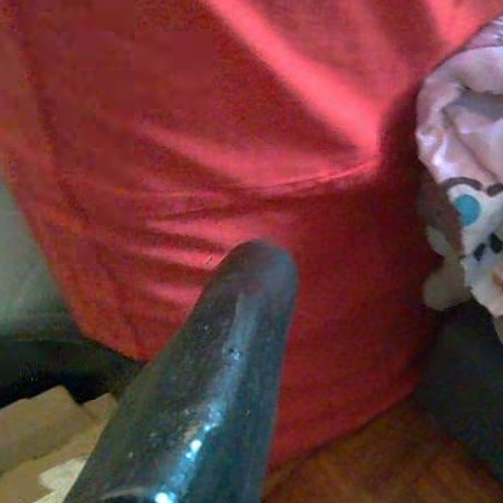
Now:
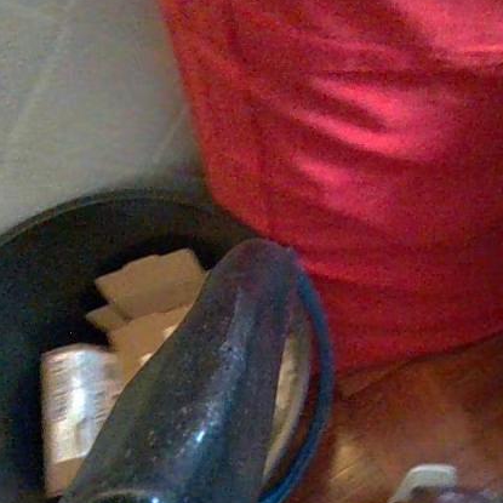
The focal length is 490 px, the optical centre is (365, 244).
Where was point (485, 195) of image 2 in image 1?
[336, 289]
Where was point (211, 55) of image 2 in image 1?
[55, 214]
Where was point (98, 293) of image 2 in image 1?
out of view
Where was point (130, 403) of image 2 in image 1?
on the gripper
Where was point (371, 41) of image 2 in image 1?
[192, 189]
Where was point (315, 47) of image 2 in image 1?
[145, 199]
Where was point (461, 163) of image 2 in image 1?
[304, 266]
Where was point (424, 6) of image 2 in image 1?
[229, 159]
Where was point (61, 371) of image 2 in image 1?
out of view
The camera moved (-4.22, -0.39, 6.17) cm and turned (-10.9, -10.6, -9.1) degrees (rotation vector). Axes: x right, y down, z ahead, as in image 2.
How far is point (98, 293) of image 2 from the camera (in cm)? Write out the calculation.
Match in image 1: out of view, so can't triangulate
Depth ≈ 48.8 cm
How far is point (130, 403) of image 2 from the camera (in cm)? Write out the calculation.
Match in image 1: it moves with the camera, so can't triangulate
Depth ≈ 6.0 cm
